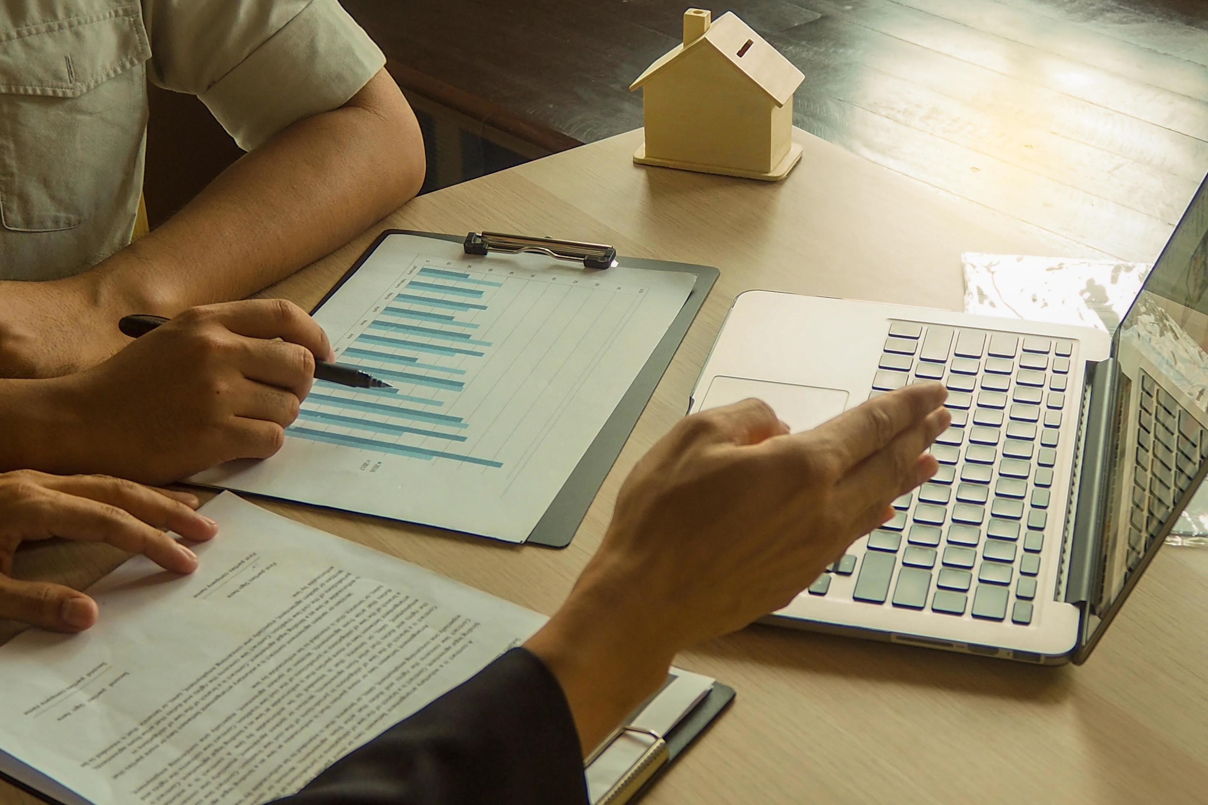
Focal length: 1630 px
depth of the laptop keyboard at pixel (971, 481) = 85.2 cm
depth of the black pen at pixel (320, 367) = 95.2 cm
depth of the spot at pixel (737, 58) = 115.8 cm
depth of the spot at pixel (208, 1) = 115.5 cm
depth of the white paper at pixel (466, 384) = 97.3 cm
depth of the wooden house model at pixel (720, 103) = 118.3 cm
